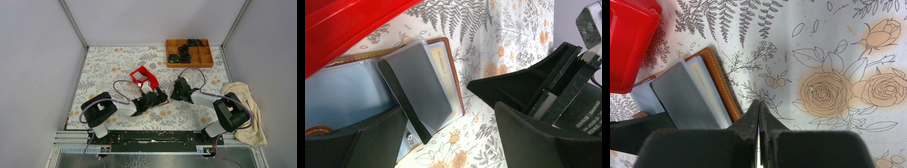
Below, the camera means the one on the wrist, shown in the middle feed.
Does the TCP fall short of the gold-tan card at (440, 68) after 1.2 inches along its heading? yes
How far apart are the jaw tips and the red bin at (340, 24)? about 4.1 inches
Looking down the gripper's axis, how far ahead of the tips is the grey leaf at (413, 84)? about 0.2 inches
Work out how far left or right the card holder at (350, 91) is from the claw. 3.0 inches to the left
